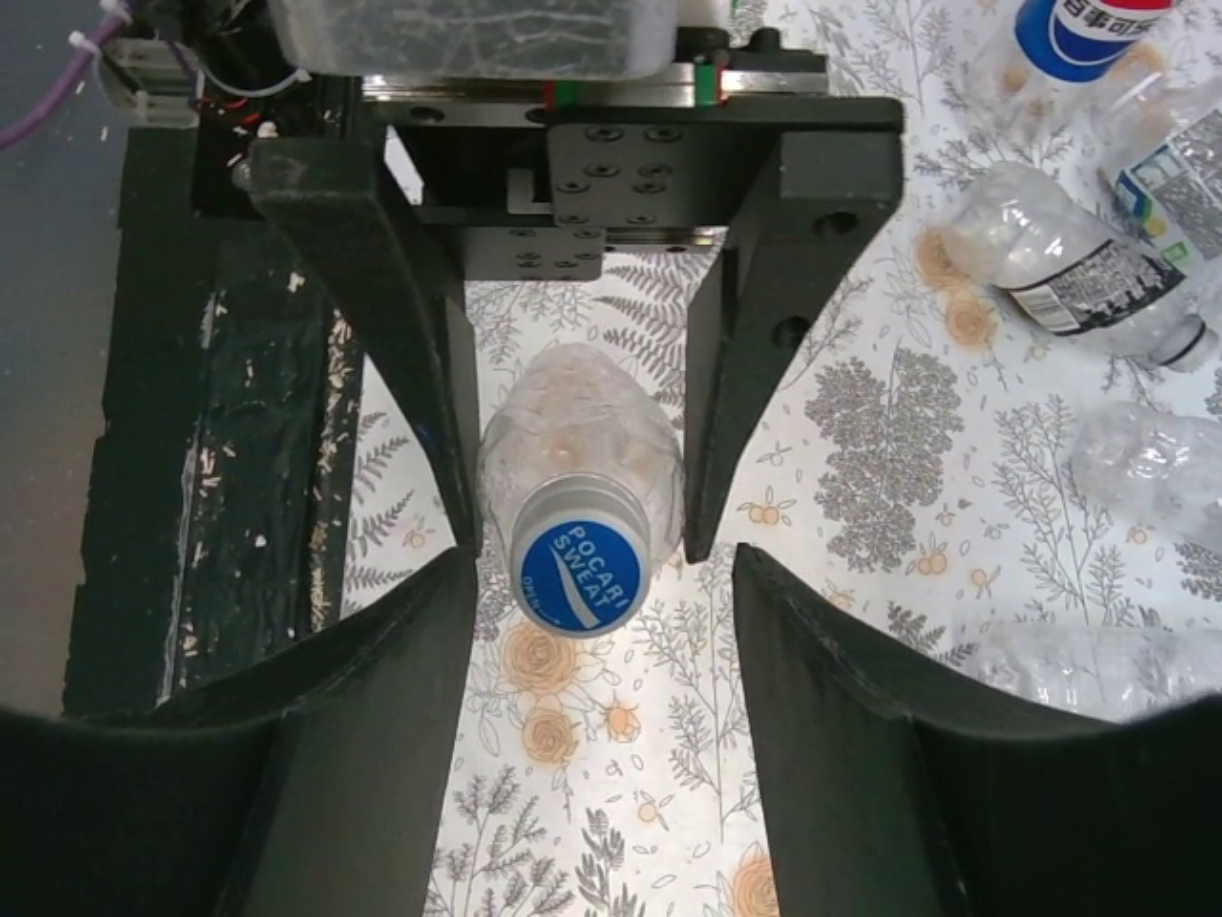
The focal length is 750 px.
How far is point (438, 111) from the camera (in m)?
0.130
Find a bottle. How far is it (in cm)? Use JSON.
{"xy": [579, 453], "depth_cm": 18.5}
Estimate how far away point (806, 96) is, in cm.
12.4
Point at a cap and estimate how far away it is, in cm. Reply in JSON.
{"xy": [579, 545], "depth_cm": 15.3}
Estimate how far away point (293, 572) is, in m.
0.409
